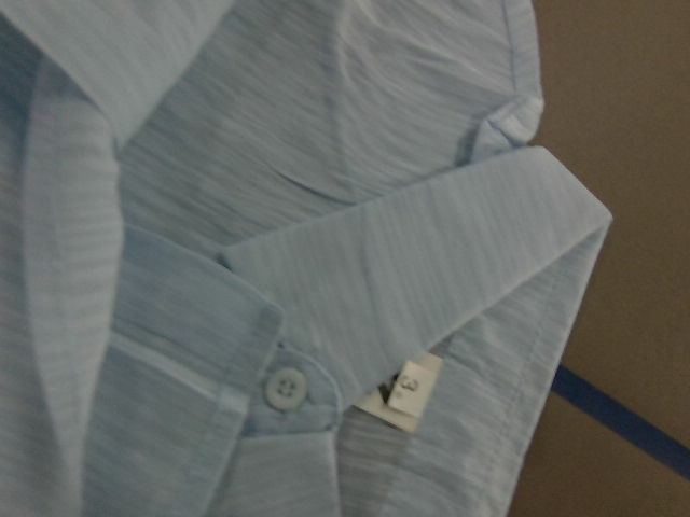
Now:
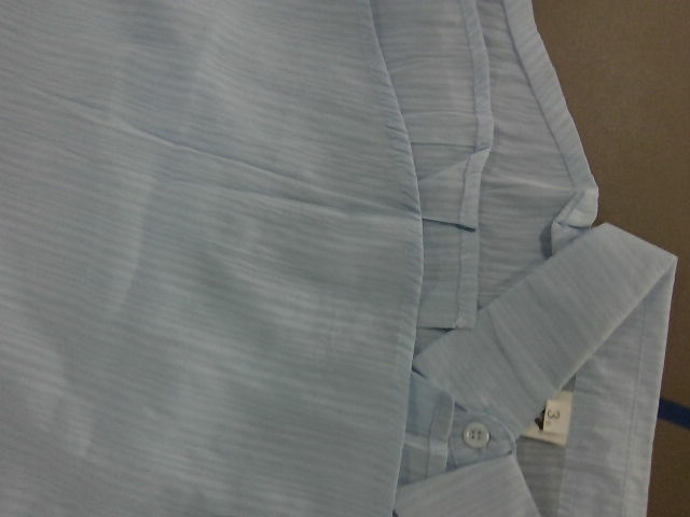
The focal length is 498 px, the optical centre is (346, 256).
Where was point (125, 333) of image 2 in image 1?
out of view
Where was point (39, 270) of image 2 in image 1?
out of view
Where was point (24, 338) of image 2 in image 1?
out of view
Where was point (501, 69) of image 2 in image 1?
out of view
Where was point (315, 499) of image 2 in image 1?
out of view
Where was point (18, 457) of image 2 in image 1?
out of view
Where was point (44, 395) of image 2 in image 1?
out of view
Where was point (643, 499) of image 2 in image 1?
out of view
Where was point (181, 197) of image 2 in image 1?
out of view
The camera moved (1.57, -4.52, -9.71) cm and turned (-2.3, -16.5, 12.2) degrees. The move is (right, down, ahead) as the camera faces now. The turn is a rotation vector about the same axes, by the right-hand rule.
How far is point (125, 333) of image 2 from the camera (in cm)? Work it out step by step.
Match in image 1: out of view, so can't triangulate
Depth ≈ 25.6 cm
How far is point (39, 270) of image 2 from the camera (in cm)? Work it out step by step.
Match in image 1: out of view, so can't triangulate
Depth ≈ 26.3 cm
